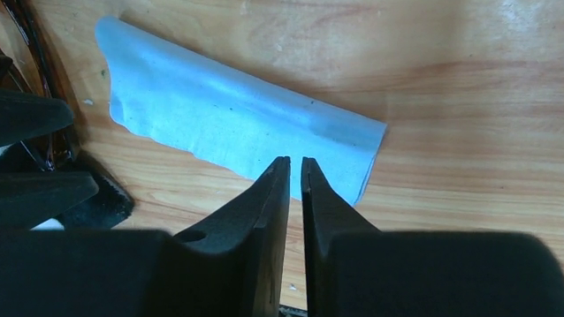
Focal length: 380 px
How far is the light blue cloth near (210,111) in front of your fingers, counting only the direction they point?
Roughly 0.042 m.

Where's the light blue cloth relative to the claw, left or right?
Left.

